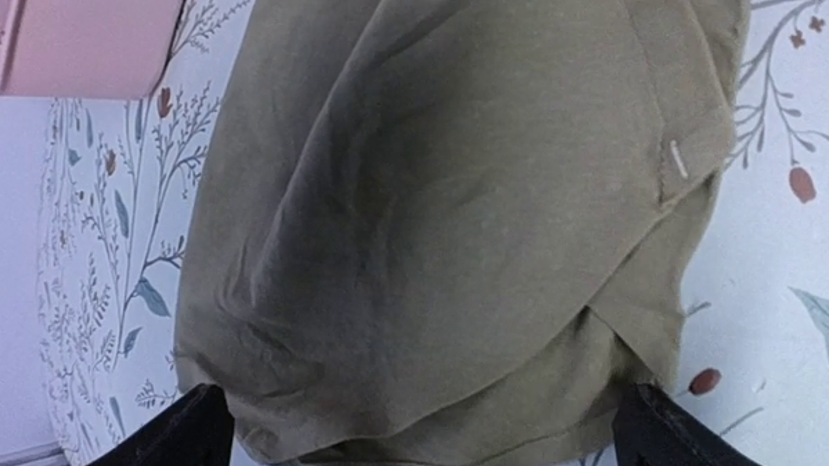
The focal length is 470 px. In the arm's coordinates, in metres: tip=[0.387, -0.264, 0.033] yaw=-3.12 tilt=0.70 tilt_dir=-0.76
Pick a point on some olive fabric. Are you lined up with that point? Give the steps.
Olive fabric: at (474, 130)
Spot straight below the gripper: (466, 385)
Offset right in the image ≈ 0.001 m
Offset up in the image ≈ 0.064 m
Image right, in the arm's axes = (cos(yaw), sin(yaw)) = (cos(-3.12), sin(-3.12)) = (-1.000, -0.022)
Image up, in the arm's axes = (-sin(yaw), cos(yaw)) = (0.022, -1.000)
Move = offset right × image right + offset up × image up = 0.001 × (-1.000, -0.022) + 0.064 × (0.022, -1.000) = (0.000, -0.064) m
Target = tip + move = (0.387, -0.264) + (0.000, -0.064) = (0.387, -0.328) m
Length of the move = √(0.000² + (-0.064)²) = 0.064 m
Lined up (within 0.02 m)? 0.064 ≥ 0.02, so no
